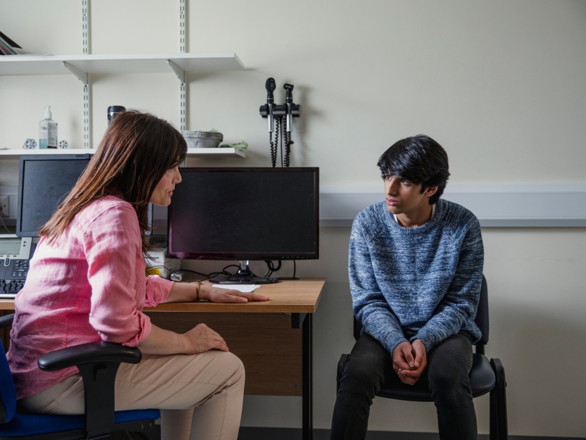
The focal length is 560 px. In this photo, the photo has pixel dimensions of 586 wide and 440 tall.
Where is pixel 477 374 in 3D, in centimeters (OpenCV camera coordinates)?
(56, 47, 171)

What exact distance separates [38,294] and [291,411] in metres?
1.47

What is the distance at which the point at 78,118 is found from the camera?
2451 mm

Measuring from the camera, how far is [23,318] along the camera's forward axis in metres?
1.29

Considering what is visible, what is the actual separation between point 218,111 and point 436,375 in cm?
141

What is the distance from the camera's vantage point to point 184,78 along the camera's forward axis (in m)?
2.40

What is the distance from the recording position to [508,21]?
2.26m

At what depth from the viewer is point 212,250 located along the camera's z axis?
7.04 ft

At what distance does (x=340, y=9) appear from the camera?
7.64ft

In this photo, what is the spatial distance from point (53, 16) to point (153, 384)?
1.85m

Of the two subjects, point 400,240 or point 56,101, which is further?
point 56,101

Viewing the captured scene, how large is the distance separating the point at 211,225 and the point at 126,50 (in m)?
0.90

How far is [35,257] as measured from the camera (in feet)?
4.34

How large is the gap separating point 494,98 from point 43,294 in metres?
1.83

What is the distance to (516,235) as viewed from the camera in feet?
7.51

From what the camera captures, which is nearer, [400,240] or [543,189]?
[400,240]

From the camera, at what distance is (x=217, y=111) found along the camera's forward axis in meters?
2.40

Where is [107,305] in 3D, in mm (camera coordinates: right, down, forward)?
(-392, 181, 1180)

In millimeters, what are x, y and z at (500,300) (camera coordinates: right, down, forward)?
(848, 328, 2311)

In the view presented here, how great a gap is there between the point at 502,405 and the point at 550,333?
633 mm
